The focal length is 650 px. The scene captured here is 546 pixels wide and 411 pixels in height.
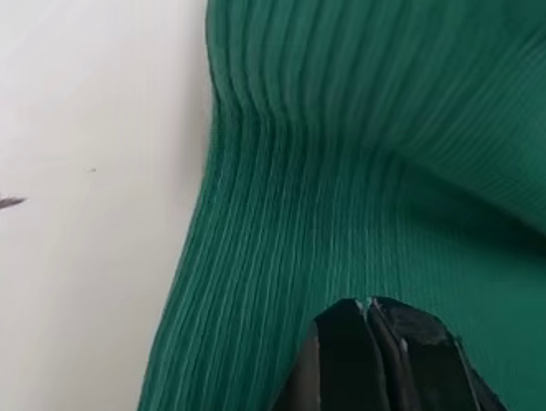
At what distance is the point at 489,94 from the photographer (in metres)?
0.10

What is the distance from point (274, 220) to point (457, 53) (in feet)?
0.12

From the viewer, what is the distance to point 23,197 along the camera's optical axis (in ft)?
0.41

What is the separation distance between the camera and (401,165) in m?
0.11

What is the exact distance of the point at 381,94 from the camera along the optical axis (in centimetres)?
10.3

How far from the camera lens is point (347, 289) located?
10.1cm

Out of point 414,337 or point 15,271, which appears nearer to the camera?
point 414,337

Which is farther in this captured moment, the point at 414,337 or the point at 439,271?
the point at 439,271

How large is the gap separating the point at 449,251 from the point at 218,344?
44mm

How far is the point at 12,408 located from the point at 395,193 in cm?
7.1

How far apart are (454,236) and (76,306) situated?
0.217 ft

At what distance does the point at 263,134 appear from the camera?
108 mm

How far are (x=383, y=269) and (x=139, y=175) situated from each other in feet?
0.17

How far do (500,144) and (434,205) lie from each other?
1.5 centimetres

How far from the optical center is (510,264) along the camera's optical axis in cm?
11.1

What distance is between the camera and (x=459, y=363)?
71mm

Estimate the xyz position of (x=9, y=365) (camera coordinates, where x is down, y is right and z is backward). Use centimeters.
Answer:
(2.6, -4.3, -10.6)

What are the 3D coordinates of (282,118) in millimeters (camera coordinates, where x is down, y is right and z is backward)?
(-14, 2, -106)

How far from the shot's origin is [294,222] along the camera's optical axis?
0.10 metres

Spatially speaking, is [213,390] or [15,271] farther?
[15,271]

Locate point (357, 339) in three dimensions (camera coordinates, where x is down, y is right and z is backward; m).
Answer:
(0.016, 0.010, -0.075)
